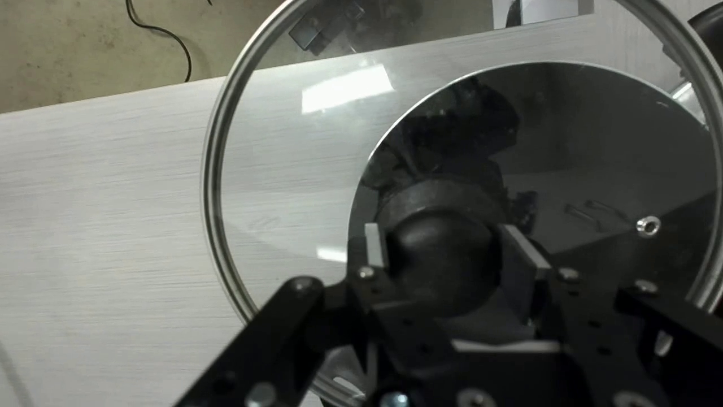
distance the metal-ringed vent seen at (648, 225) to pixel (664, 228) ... 7 mm
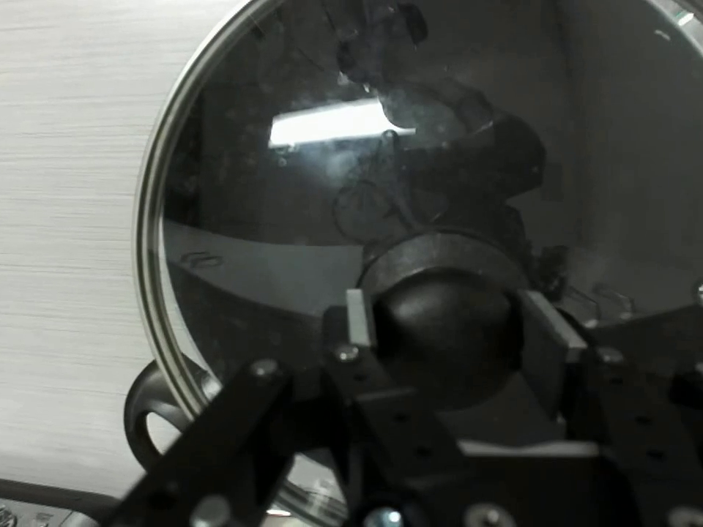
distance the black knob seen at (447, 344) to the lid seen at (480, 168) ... 71 mm
